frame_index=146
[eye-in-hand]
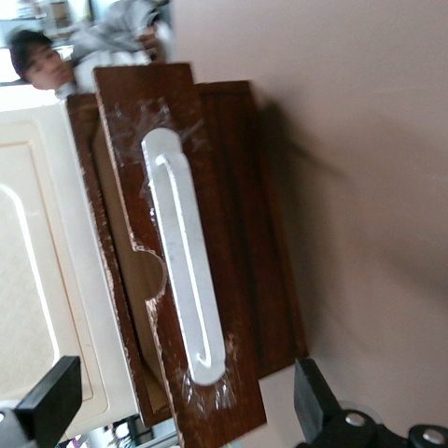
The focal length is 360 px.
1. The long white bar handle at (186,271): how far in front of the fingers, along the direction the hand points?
12.3 cm
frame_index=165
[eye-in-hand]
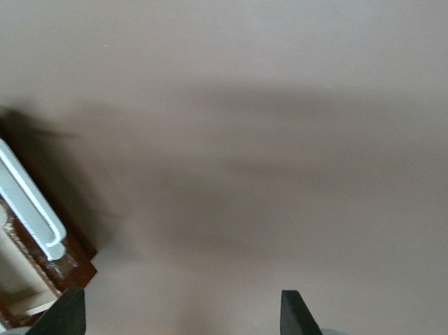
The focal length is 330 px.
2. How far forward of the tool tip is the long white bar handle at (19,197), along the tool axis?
29.1 cm
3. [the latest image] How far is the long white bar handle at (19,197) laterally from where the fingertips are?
24.2 cm to the left
